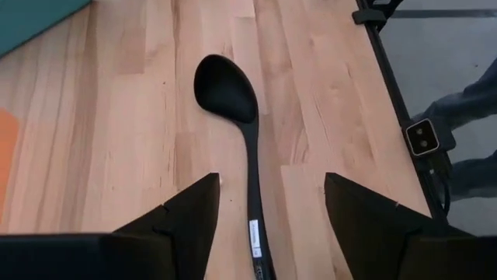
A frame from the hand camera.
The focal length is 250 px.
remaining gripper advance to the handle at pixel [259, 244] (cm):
13.1
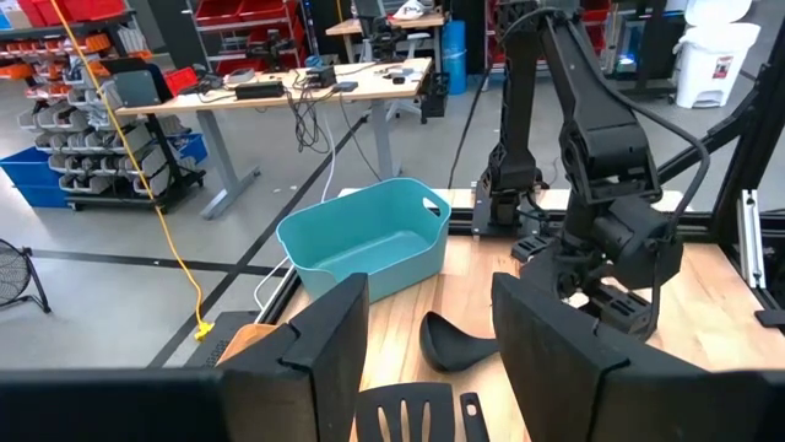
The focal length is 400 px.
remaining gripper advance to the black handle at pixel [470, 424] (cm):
24.3
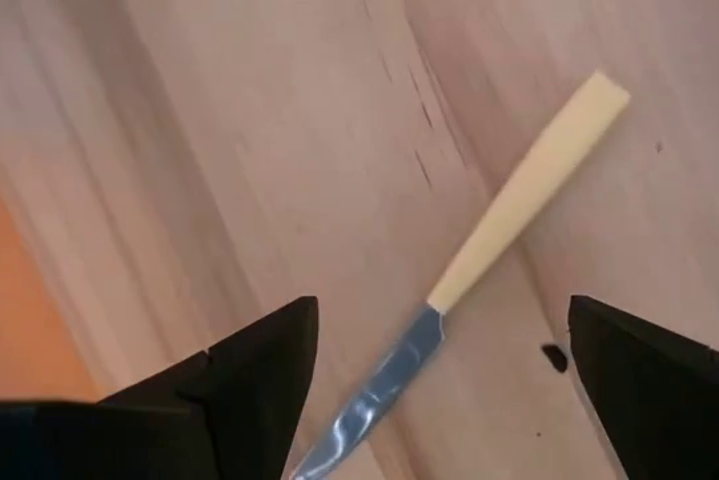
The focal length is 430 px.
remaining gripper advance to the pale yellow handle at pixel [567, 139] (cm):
7.4
